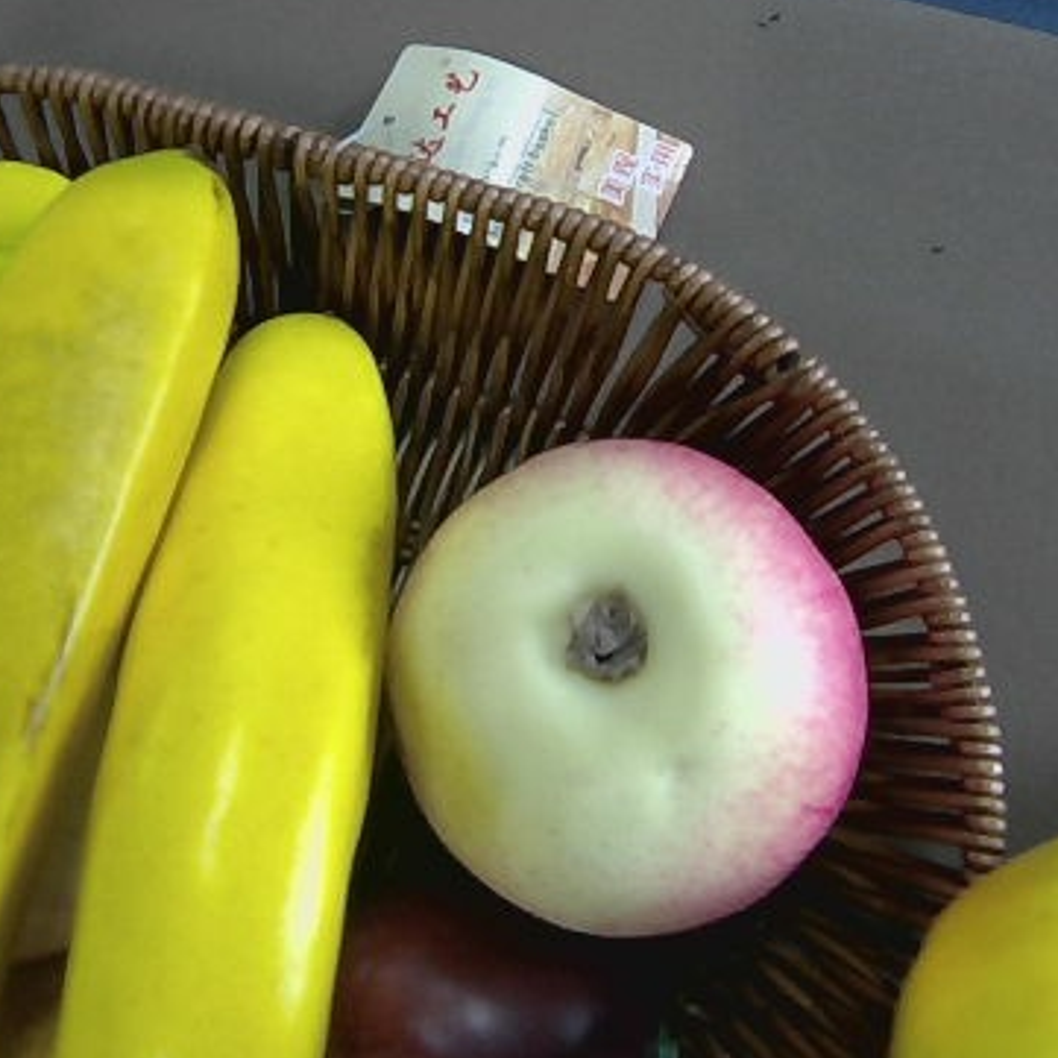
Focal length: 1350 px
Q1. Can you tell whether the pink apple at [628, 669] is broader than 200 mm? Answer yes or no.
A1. no

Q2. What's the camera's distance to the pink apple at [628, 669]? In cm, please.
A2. 20.5 cm

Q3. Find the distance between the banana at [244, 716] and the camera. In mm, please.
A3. 191 mm

